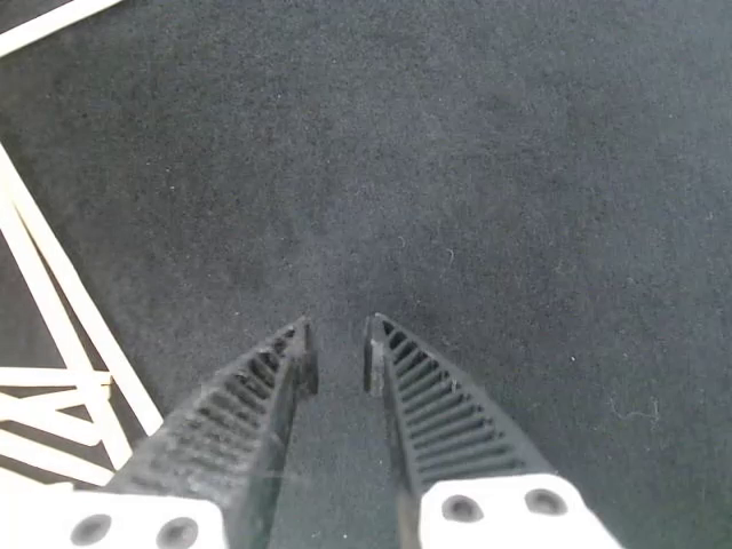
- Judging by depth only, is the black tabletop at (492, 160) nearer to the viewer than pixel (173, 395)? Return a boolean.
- False
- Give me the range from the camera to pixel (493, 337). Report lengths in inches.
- About 7.3 in.
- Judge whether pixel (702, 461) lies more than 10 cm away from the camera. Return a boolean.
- True
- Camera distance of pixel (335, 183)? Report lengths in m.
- About 0.187 m.
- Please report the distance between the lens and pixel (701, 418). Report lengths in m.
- Close to 0.189 m.
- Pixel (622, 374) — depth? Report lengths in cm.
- 18.9 cm from the camera.
